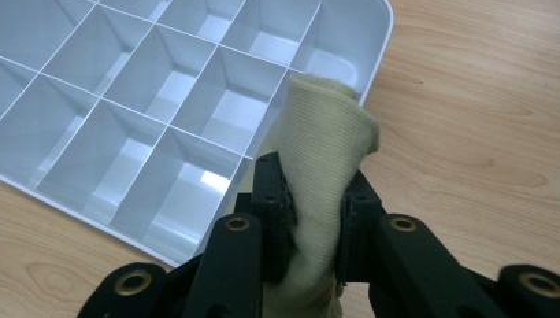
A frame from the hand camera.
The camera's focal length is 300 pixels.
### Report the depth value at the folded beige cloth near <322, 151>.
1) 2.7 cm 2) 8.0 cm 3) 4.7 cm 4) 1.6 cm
2)

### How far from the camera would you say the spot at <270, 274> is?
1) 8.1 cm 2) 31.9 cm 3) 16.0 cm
1)

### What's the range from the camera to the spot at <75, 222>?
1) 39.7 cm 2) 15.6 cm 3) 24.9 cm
3)

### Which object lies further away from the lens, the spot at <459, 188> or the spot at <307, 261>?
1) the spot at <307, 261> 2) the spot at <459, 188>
2)

